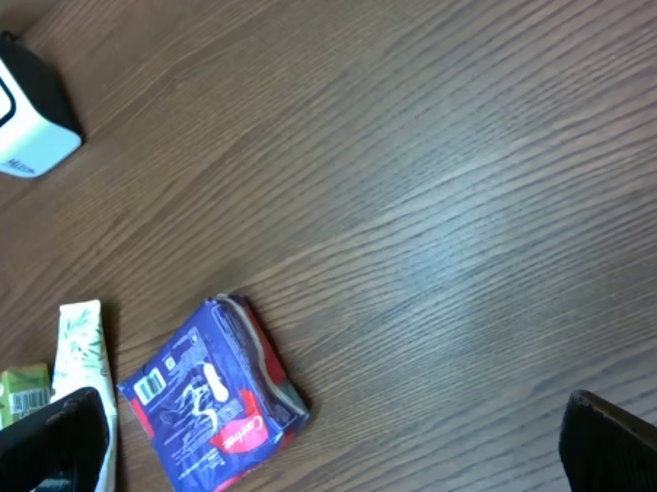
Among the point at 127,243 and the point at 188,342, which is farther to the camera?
the point at 127,243

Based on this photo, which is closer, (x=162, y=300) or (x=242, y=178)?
(x=242, y=178)

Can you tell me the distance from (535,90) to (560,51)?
0.104 feet

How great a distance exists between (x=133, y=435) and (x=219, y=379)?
0.178 m

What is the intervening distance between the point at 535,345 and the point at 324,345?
16.3 centimetres

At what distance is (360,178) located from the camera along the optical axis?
1.273 feet

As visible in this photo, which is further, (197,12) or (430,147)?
(197,12)

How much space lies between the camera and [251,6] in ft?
1.405

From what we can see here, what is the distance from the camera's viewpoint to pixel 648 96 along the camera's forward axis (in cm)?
31.5

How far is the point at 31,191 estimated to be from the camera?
1.720 feet

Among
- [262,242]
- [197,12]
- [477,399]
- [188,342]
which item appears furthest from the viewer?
[197,12]

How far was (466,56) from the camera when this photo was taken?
35.9cm

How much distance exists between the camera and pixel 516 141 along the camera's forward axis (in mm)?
345

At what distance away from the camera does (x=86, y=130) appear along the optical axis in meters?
0.496

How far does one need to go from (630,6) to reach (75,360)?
1.758 feet

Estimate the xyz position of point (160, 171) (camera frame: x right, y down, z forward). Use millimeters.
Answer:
(-163, -73, 460)

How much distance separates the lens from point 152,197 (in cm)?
46.3

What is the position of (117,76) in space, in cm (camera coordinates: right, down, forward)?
(-21.7, -17.4, 48.2)

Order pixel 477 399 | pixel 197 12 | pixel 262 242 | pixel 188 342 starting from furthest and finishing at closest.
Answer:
pixel 197 12
pixel 262 242
pixel 188 342
pixel 477 399

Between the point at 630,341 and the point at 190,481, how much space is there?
1.116 feet

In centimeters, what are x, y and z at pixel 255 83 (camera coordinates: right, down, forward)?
(-6.6, -14.7, 42.5)

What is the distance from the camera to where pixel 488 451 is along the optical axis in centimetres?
34.9

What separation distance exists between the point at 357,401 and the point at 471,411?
0.089 m
